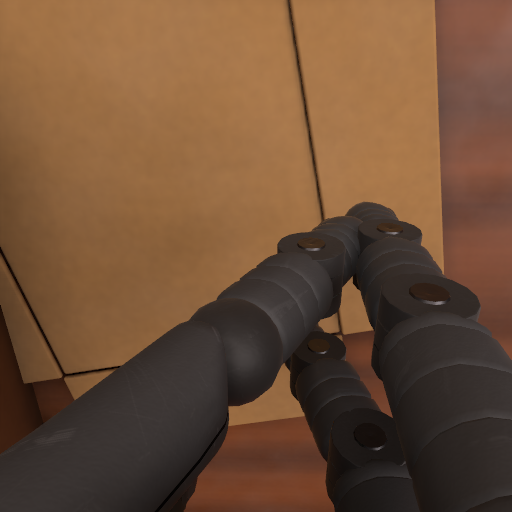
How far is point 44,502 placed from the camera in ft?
0.142

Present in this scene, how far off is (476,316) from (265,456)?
218mm

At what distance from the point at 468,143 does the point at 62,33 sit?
165mm

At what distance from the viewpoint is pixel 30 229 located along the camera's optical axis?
0.642 ft

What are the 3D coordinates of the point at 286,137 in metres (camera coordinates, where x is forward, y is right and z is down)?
(0.174, 0.012, -0.048)

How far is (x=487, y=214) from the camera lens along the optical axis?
0.620 ft

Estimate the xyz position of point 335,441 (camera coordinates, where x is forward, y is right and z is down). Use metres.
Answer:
(0.095, 0.018, 0.041)

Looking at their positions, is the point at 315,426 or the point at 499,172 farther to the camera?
the point at 499,172

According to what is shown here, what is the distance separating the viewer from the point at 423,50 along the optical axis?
15.7cm

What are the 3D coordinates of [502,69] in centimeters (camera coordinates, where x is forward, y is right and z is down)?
(16.4, 9.4, -7.1)

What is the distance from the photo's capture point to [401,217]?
184 millimetres

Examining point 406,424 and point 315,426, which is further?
point 315,426

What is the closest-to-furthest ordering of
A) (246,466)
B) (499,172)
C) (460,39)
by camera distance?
(460,39) → (499,172) → (246,466)

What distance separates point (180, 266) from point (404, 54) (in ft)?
0.418

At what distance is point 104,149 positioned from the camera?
0.179m

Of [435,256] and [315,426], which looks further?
[435,256]

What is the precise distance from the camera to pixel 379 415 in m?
0.101

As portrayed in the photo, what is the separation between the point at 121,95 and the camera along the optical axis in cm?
16.9

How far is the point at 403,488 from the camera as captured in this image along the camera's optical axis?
8.4cm

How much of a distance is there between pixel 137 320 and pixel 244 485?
5.35 inches

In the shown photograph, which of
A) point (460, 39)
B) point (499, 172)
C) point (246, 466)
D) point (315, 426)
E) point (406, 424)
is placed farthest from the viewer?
point (246, 466)

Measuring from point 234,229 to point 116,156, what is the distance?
59 mm
